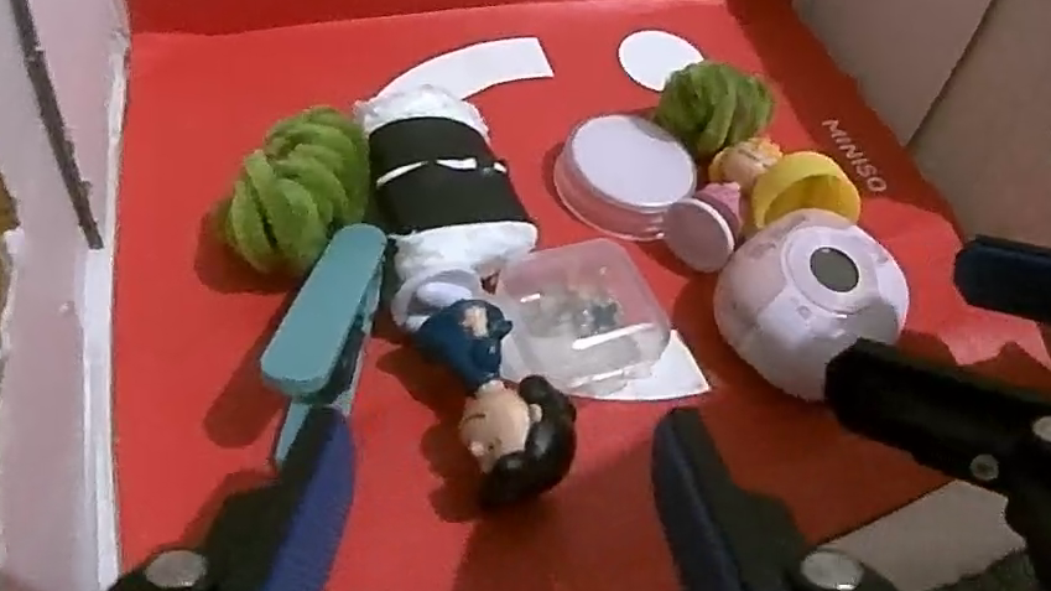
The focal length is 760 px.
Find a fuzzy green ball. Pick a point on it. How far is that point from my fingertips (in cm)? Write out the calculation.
Where the fingertips would meet: pixel (499, 429), depth ~ 13.1 cm
Fuzzy green ball: pixel (303, 186), depth ~ 16.7 cm
Ahead = object depth - fingertip depth = 16.7 - 13.1 = 3.6 cm
Right of the fingertips ~ -4.4 cm
Down from the fingertips ~ -4.5 cm
Distance = sqrt(ahead**2 + right**2 + down**2) = sqrt(3.6**2 + (-4.4)**2 + (-4.5)**2) = 7.3 cm
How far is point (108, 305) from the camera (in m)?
0.17
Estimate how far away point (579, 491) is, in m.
0.15
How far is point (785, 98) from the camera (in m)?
0.26
